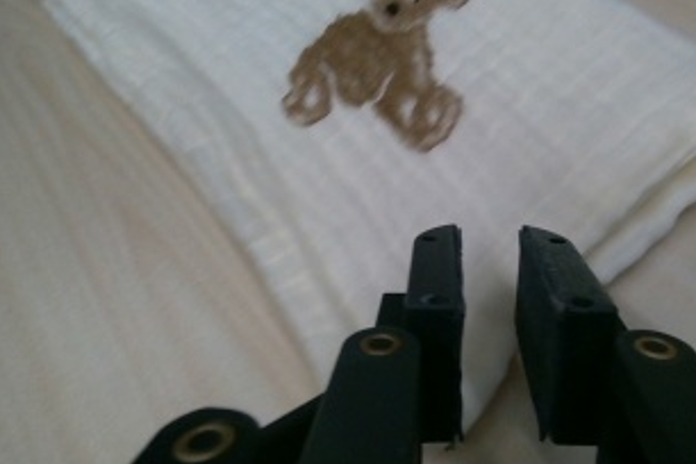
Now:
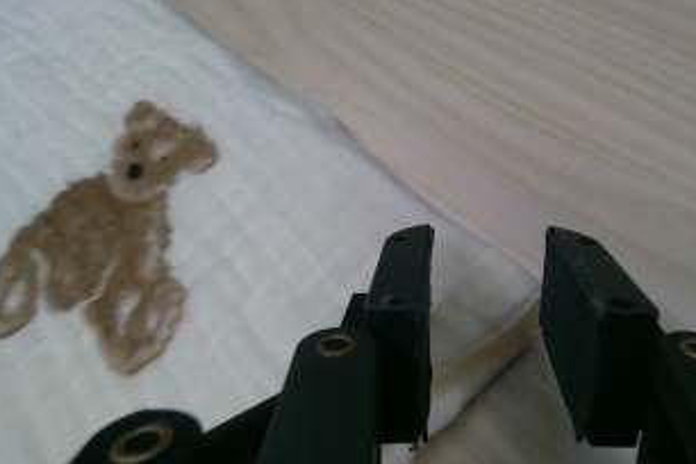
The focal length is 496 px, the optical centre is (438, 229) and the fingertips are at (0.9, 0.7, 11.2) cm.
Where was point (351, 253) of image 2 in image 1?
[610, 63]
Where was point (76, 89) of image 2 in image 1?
out of view
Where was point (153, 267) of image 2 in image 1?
[423, 80]
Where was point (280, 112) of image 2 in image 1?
out of view
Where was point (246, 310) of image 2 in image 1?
[518, 108]
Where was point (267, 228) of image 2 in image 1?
[526, 48]
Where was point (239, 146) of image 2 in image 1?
out of view
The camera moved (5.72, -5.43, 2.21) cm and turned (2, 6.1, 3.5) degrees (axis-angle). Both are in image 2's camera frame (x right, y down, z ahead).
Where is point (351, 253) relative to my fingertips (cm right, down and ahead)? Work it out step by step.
In image 1: (610, 63)
Lens distortion: small
Corrected for the turn = (610, 63) rotated by (-2, -6.1, -3.5) degrees = (542, 78)
Disparity in x = 542 - 351 = 191 px
Pixels from centre = 542 - 438 = 104 px
Depth = (focal length × move right - pixels from centre × move ahead) / disparity = (496 × 5.72 - 104 × 2.21) / 191 = (2837.12 - 229.84) / 191 = 2607.28 / 191 = 13.7 cm
Right of the camera = (x - centre x) × depth / focal length = (351 - 438) × 13.7 / 496 = -2.4 cm
Down from the camera = (y - centre y) × depth / focal length = (253 - 229) × 13.7 / 496 = 0.7 cm
Offset = (right, down, depth) - fingertips = (-2.4, 0.7, 13.7) - (0.9, 0.7, 11.2) = (-3.3, 0.0, 2.5) cm
Would the fingertips close on that exact spot? no
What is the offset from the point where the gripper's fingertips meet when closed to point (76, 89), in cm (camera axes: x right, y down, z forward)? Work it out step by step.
In image 1: out of view, so can't triangulate
Estimated depth ≈ 17.7 cm
Right of the camera ≈ -13.1 cm
Down from the camera ≈ -5.0 cm
Offset = (right, down, depth) - fingertips = (-13.1, -5.0, 17.7) - (0.9, 0.7, 11.2) = (-14.0, -5.7, 6.5) cm
Would the fingertips close on that exact spot? no
